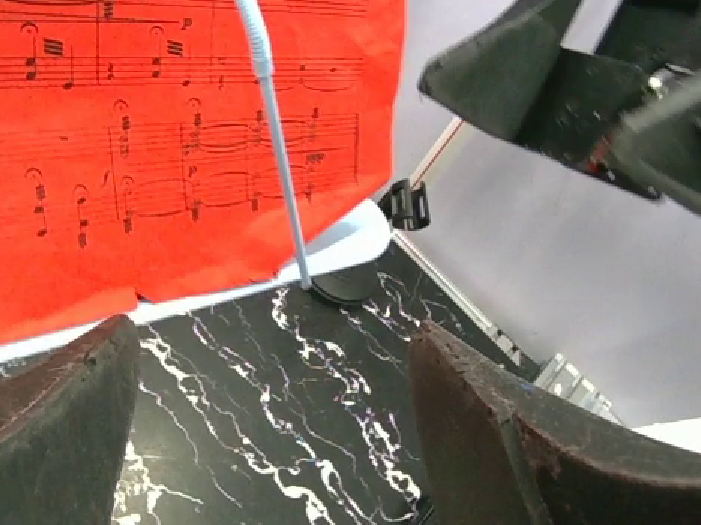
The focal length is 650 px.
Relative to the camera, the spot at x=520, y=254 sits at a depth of 91 cm.
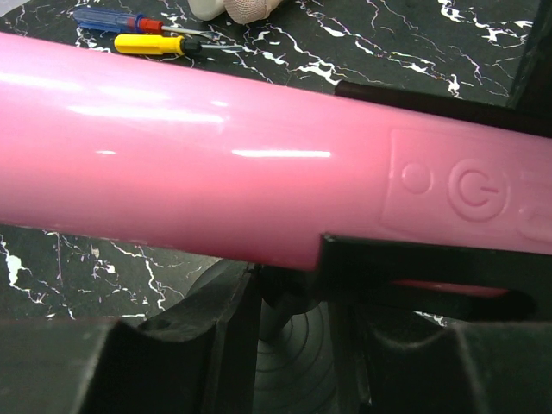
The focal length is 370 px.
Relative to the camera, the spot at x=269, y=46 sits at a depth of 40 cm.
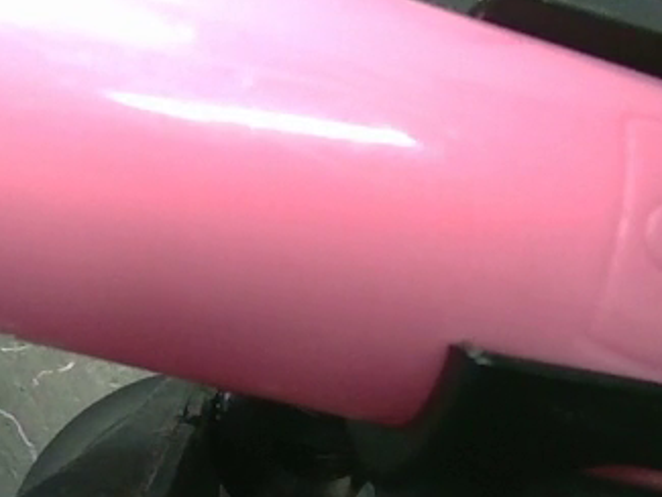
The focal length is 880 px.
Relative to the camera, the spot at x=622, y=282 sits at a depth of 6 cm.
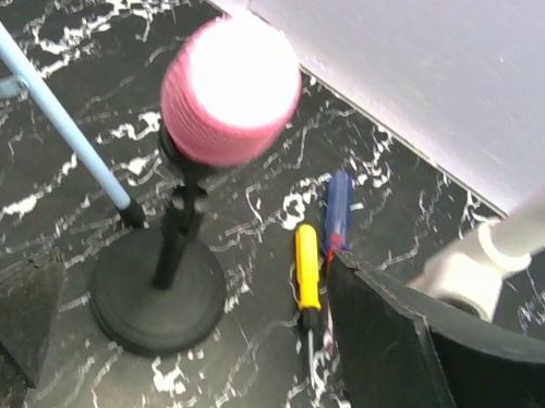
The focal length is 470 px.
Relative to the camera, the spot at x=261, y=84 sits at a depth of 14 cm.
